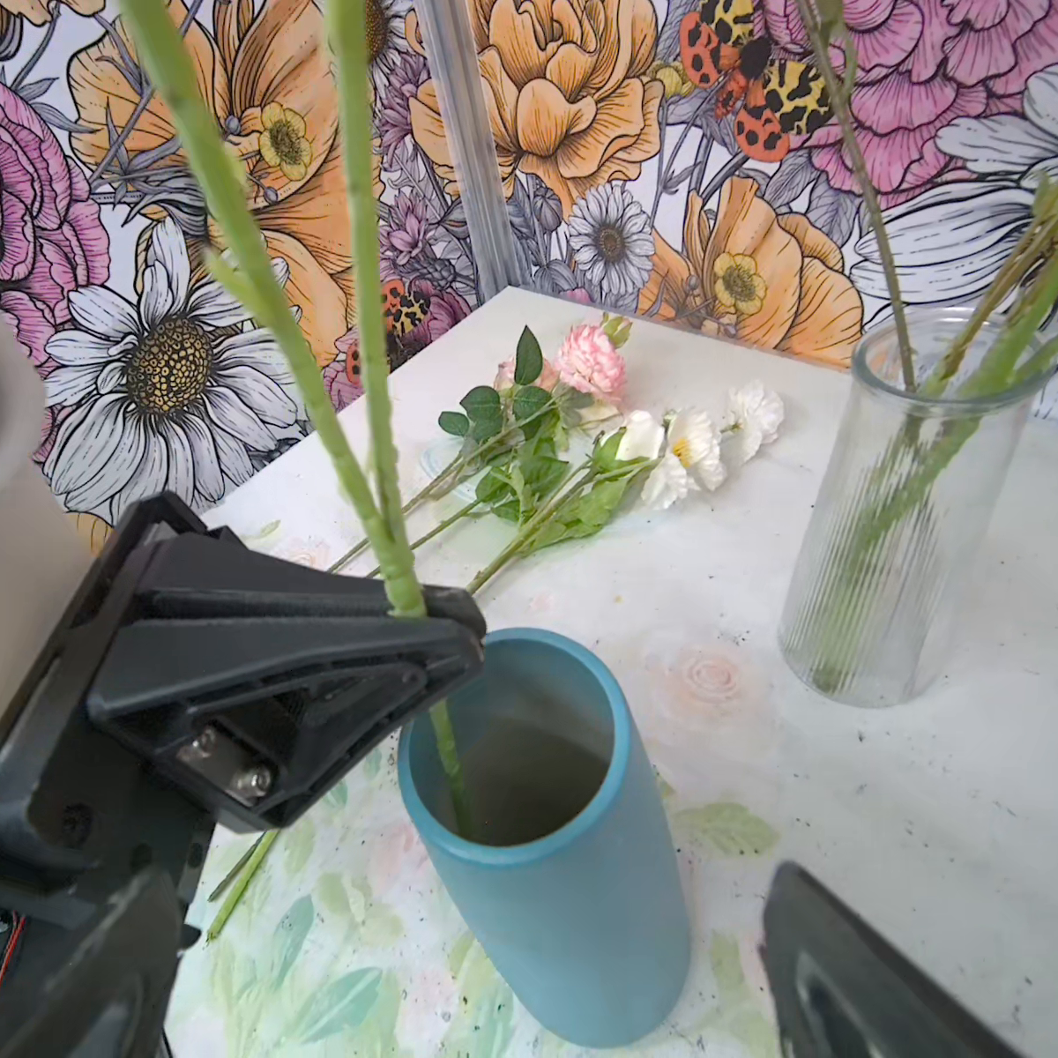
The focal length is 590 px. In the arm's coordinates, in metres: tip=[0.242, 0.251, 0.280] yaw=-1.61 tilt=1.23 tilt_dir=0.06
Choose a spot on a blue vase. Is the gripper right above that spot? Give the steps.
Blue vase: at (555, 915)
Spot straight below the gripper: below the picture
Error right in the picture ≈ 0.002 m
Error up in the picture ≈ 0.019 m
Picture right, in the arm's axes = (cos(yaw), sin(yaw)) = (cos(-1.61), sin(-1.61)) = (-0.039, -0.999)
Picture up, in the arm's axes = (-sin(yaw), cos(yaw)) = (0.999, -0.039)
Move = error right × picture right + error up × picture up = 0.002 × (-0.039, -0.999) + 0.019 × (0.999, -0.039) = (0.019, -0.003) m
Target = tip + move = (0.242, 0.251) + (0.019, -0.003) = (0.261, 0.248) m
Length of the move = √(0.019² + (-0.003)²) = 0.019 m
Lined up (within 0.02 m)? 0.019 < 0.02, so yes
